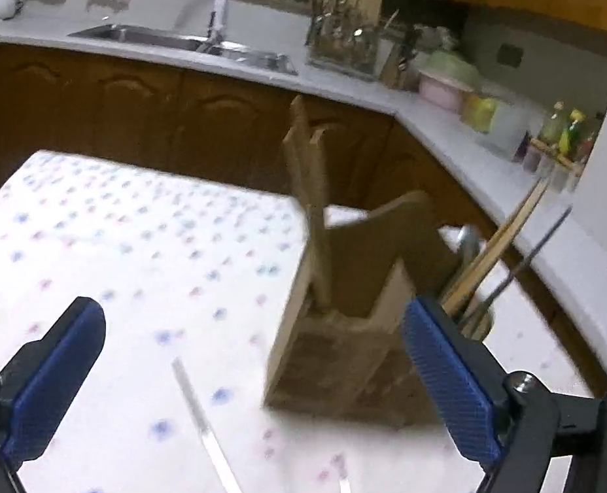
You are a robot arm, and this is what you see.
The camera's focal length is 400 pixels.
The surface at (29,27): how much farther than the surface at (418,212)?

Depth difference is 0.797 m.

Please estimate how far the surface at (208,316) lies from the surface at (418,212).

They're about 0.220 m apart.

Say the depth of the surface at (418,270).

0.316 m or so.

I'm trying to figure out if the surface at (217,312) or the surface at (377,417) is closer to the camera. Which?

It looks like the surface at (377,417) is nearer.

What's the depth to the surface at (210,362)?

The depth is 0.340 m.

Give me the depth of the surface at (208,316).

Around 0.383 m.

